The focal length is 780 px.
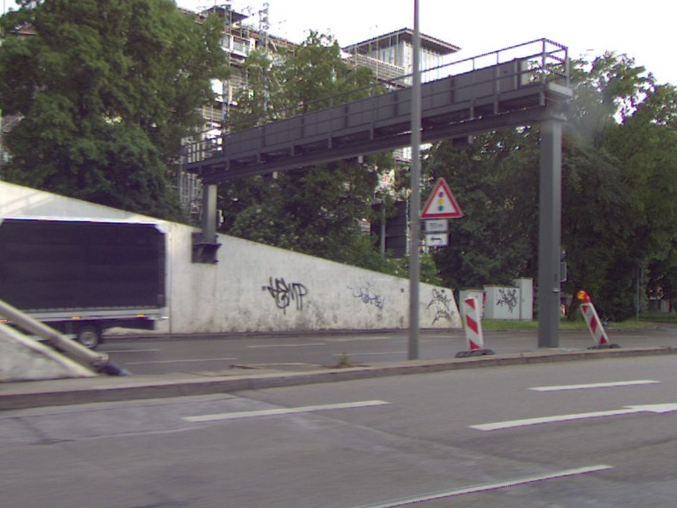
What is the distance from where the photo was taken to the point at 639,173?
4350cm

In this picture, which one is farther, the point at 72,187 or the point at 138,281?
the point at 72,187

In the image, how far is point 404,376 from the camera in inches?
482

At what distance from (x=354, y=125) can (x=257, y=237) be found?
8573 mm

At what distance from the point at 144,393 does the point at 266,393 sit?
1.55 m

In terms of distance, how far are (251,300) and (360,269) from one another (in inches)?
227

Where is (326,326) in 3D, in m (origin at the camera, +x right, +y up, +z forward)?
(-0.51, -2.66, 30.32)

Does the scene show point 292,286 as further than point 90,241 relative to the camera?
Yes

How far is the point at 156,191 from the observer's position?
2895 cm

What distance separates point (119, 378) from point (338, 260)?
74.0 feet

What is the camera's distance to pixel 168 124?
109 ft

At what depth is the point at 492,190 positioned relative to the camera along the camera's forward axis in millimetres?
44915

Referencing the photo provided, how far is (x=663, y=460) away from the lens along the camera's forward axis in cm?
747

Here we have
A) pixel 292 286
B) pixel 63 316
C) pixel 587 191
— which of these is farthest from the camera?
pixel 587 191

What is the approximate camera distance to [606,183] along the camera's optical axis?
44.9 meters

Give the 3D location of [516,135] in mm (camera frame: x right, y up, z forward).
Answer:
(9222, 6055, 45094)

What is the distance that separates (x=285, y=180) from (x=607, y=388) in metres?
23.3

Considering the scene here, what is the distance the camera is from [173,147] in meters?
33.7

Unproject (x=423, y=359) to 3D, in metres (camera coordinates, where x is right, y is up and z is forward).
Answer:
(1.41, -1.76, 14.02)

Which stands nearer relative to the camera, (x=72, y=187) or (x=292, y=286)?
(x=72, y=187)

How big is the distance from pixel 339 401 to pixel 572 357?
8.10 m

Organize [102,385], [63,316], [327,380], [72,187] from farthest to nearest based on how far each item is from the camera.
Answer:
[72,187], [63,316], [327,380], [102,385]

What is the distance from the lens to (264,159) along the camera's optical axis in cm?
2490
